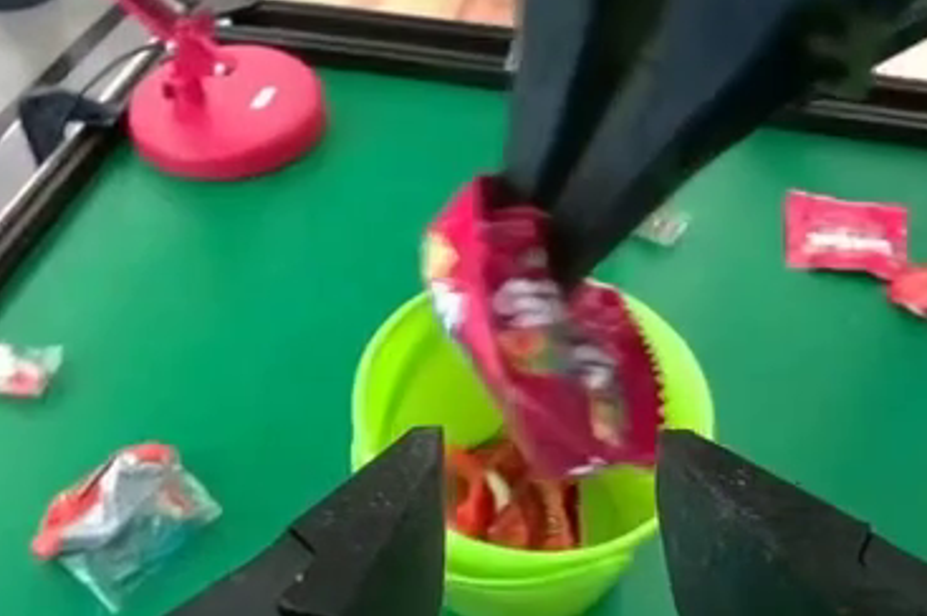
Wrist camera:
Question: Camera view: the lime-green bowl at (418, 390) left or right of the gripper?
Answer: Left

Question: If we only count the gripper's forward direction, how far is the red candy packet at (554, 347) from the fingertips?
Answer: 1.5 inches

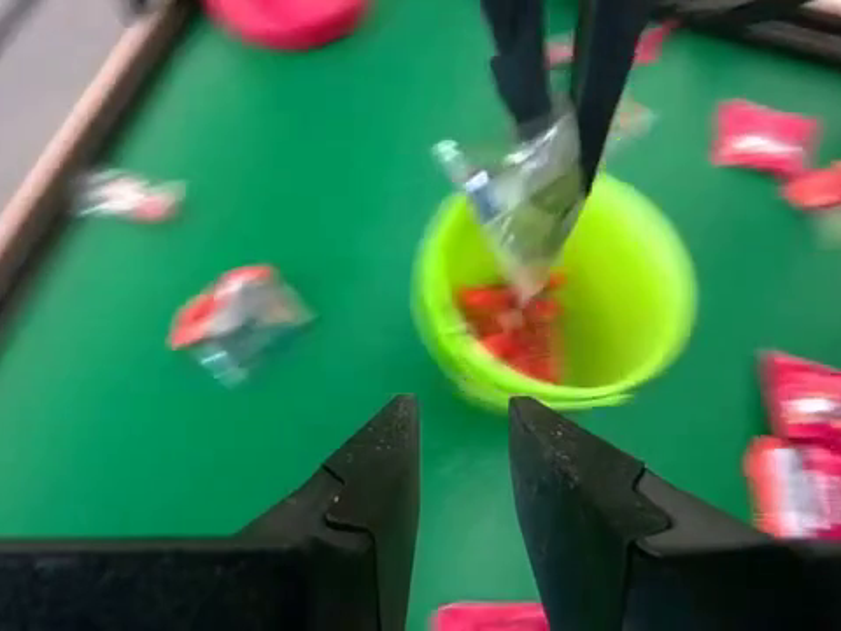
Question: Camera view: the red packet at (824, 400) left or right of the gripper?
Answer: Right

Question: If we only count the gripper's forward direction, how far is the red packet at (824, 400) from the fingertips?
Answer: 10.5 inches

